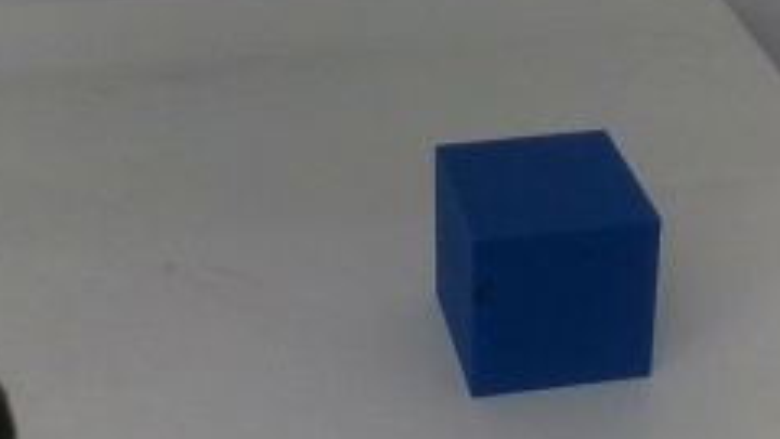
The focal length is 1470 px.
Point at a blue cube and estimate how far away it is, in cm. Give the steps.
Position in the image: (547, 222)
Edges: (537, 139), (559, 385)
Size in pixels = √((559 − 537)² + (385 − 139)²) = 247 px
Physical size ≈ 6.9 cm
Distance from the camera = focal length × physical size ÷ size in pixels = 1470 × 6.9 ÷ 247 = 41.1 cm
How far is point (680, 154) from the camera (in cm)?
52.5
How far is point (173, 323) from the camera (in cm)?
43.6
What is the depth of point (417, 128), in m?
0.543
